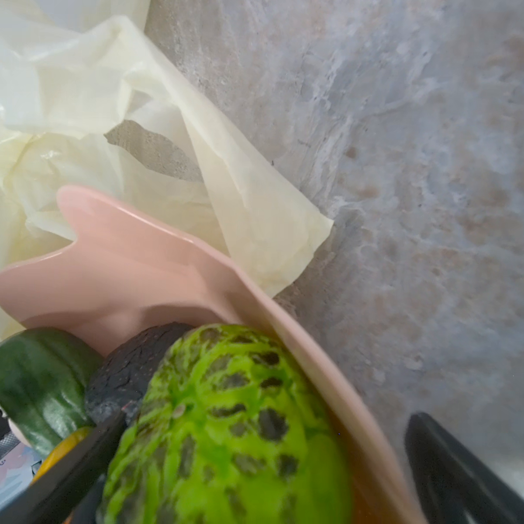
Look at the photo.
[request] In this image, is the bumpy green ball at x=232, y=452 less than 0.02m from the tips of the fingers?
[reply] no
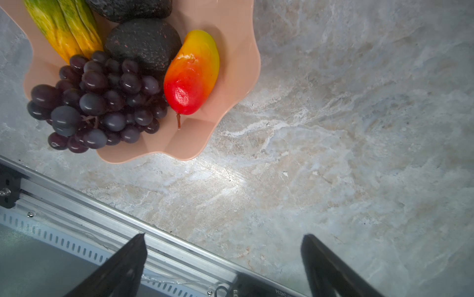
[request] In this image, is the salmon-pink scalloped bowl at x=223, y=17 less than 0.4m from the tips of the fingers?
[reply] yes
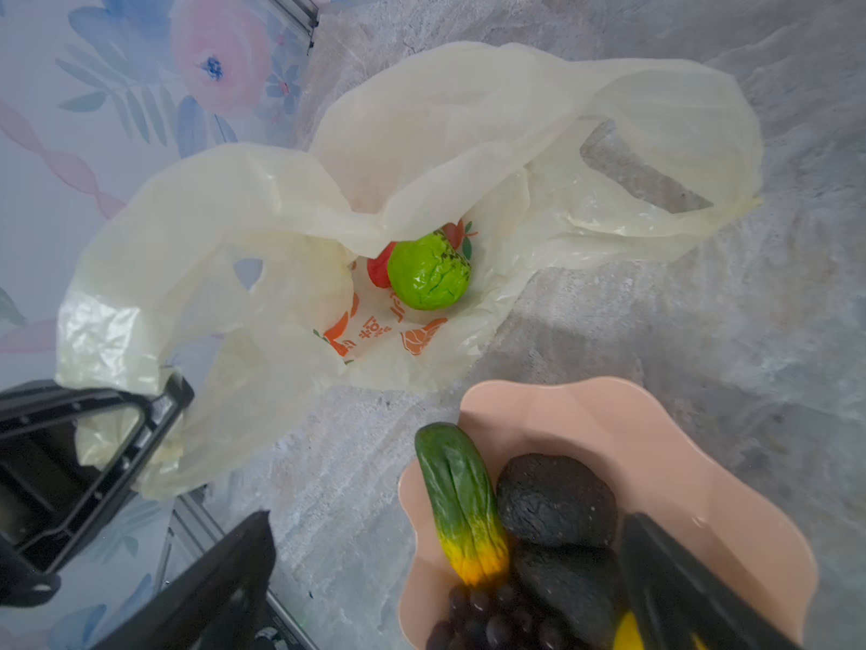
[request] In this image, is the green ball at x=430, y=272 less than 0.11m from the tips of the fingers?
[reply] no
